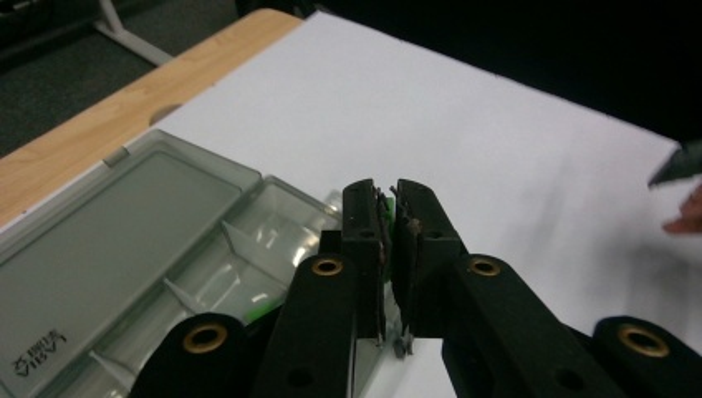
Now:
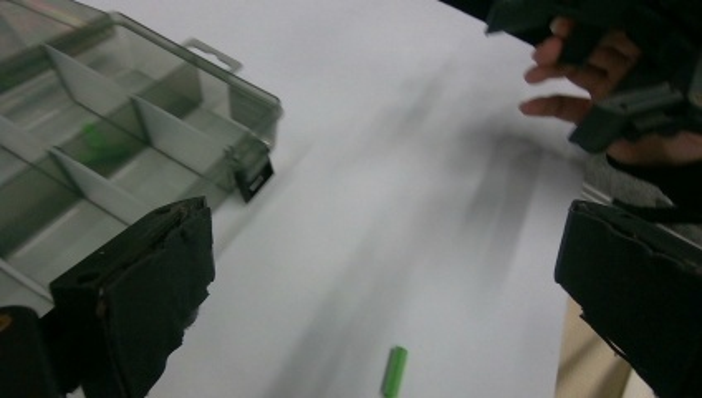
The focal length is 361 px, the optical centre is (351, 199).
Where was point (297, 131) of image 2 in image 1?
hidden
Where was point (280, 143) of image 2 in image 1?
hidden
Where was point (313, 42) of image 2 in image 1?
[428, 158]
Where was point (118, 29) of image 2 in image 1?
[270, 187]
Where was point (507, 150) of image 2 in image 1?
[647, 265]
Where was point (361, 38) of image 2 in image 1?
[472, 147]
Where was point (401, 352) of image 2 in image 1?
out of view
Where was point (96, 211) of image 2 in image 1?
hidden
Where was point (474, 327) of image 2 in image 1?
out of view
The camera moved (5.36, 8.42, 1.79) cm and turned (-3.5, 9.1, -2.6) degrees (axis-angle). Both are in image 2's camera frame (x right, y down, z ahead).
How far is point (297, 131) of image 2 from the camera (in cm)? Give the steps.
Match in image 1: hidden, so can't triangulate
Depth by eye: about 26.0 cm
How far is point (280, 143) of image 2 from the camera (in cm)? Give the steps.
Match in image 1: hidden, so can't triangulate
Depth by eye: about 25.1 cm
